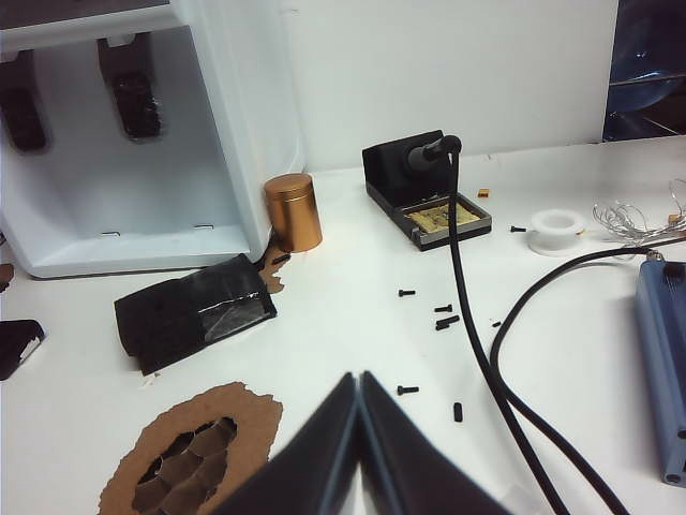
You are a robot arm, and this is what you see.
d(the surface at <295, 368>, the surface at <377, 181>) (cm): 26
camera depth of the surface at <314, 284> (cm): 42
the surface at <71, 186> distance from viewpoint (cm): 48
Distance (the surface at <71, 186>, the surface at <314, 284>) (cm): 27
